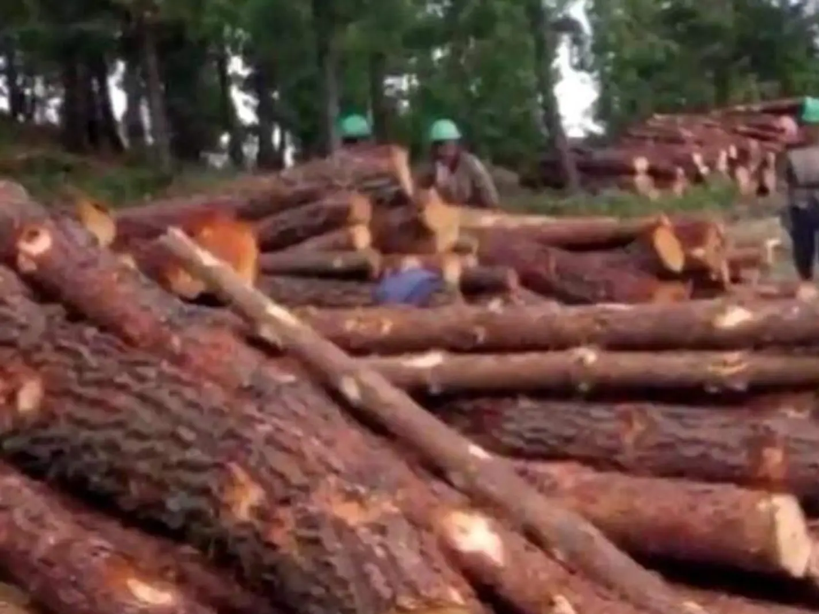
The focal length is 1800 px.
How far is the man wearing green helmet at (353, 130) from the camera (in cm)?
1199.2
